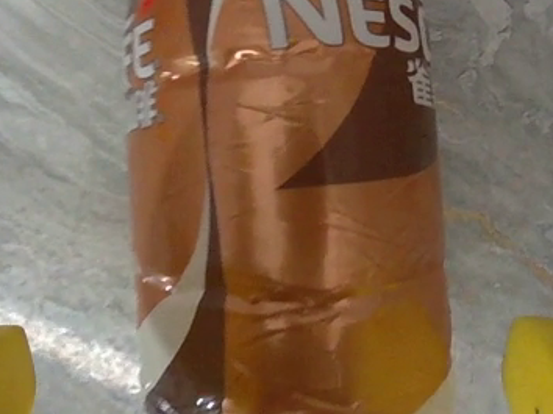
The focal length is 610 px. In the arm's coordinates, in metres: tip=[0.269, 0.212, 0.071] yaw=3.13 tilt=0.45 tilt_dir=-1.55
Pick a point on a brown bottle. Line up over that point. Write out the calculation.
Brown bottle: at (283, 169)
Spot straight below the gripper: (268, 351)
Error right in the image: about 0.003 m
Error up in the image: about 0.028 m
Image right, in the arm's axes = (cos(yaw), sin(yaw)) = (cos(3.13), sin(3.13)) = (-1.000, 0.012)
Image up, in the arm's axes = (-sin(yaw), cos(yaw)) = (-0.012, -1.000)
Move = error right * image right + error up * image up = 0.003 * (-1.000, 0.012) + 0.028 * (-0.012, -1.000) = (-0.003, -0.028) m
New position = tip + move = (0.269, 0.212) + (-0.003, -0.028) = (0.266, 0.184) m
Length of the move = sqrt((-0.003)^2 + (-0.028)^2) = 0.028 m
Lined up already (within 0.02 m)? 0.028 >= 0.02, so no
